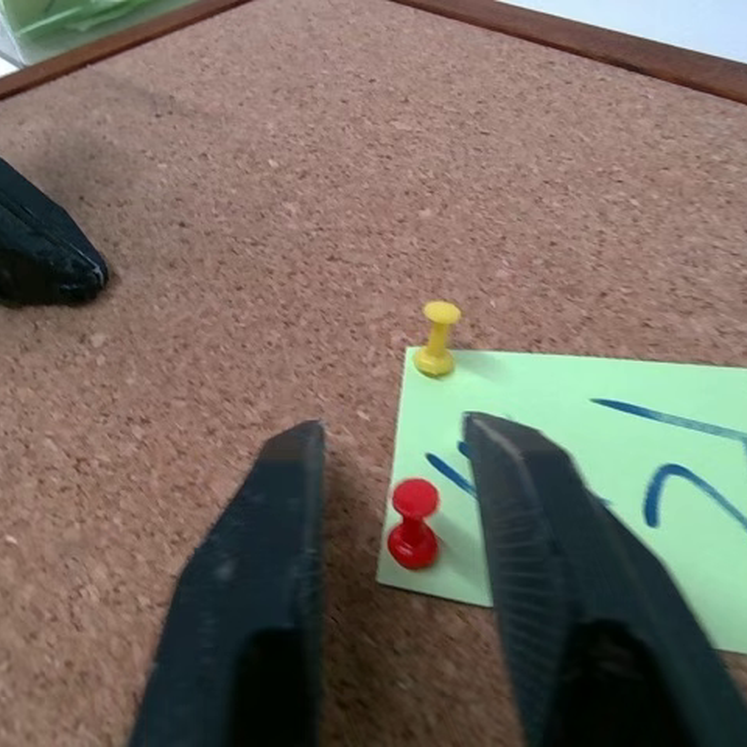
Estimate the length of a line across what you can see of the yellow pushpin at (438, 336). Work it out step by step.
True size ≈ 1.5 cm
Edges: (433, 376), (443, 300)
Size in the image = √((443 - 433)² + (376 - 300)²) = 77 px
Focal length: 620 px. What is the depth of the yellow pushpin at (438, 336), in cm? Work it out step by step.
Distance = focal length · true size / size in the image = 620 · 1.5 / 77 = 12.1 cm
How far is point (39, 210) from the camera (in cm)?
14.4
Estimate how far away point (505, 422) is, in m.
0.093
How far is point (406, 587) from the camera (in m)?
0.093
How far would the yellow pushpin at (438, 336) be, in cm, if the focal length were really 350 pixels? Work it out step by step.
Distance = focal length · true size / size in the image = 350 · 1.5 / 77 = 6.8 cm
